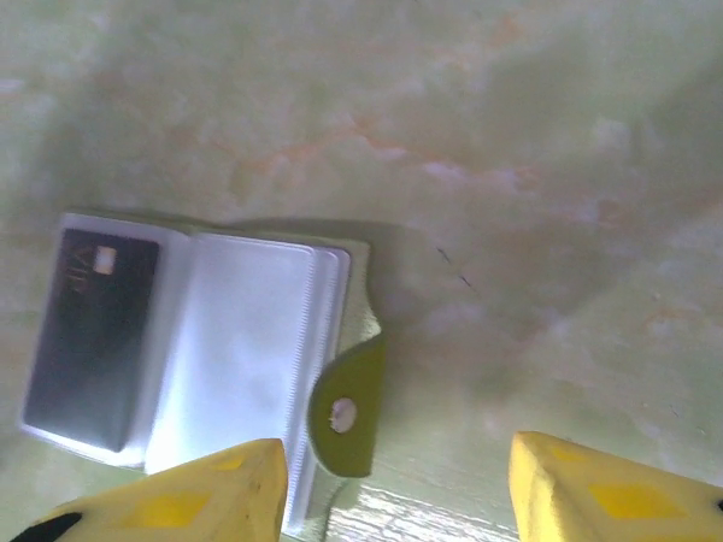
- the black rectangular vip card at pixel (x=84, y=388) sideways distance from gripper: left 5.0 inches
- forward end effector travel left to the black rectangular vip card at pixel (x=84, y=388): 3.4 inches
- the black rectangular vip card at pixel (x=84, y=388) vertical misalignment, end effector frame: down 2.0 inches
